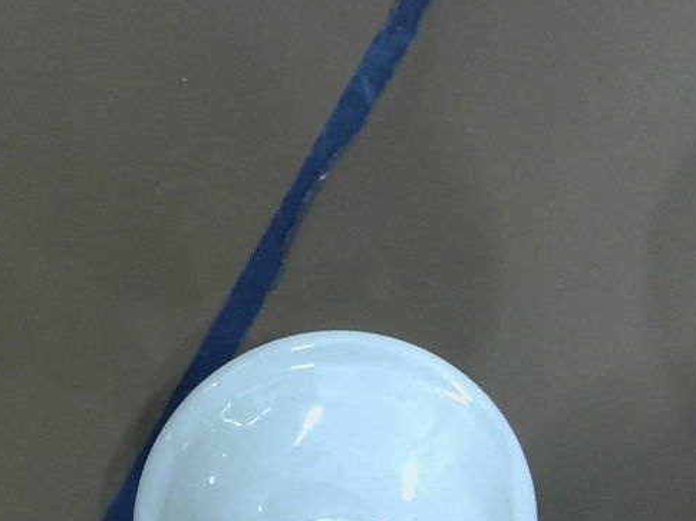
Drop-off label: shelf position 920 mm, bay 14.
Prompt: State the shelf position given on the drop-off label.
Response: The shelf position is 920 mm.

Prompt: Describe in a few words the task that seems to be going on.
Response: Possibly handling a white dish

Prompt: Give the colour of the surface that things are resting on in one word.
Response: Greyish-brown

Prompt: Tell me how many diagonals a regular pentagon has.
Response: A regular pentagon has five diagonals.

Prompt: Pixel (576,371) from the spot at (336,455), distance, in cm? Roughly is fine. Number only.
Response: 8

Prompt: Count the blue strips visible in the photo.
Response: There is one blue strip.

